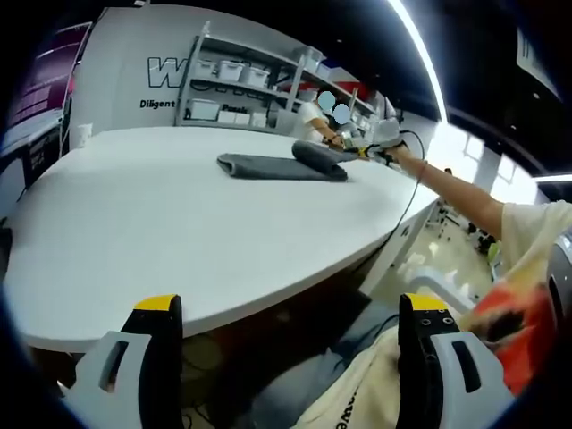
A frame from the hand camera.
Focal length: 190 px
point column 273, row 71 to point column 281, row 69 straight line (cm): 14
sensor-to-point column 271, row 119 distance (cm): 293
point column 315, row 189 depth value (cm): 43
